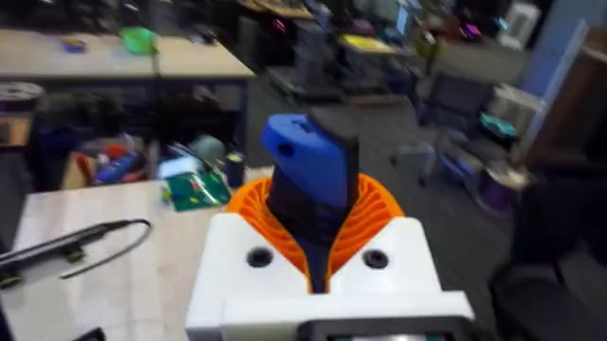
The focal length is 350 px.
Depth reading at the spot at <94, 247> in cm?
Roughly 79.0 centimetres
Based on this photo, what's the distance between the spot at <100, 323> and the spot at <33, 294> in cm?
Roughly 15.4 centimetres
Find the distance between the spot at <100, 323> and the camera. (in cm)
Roughly 64.0 centimetres
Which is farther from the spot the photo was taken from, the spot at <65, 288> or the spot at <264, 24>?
The spot at <264, 24>
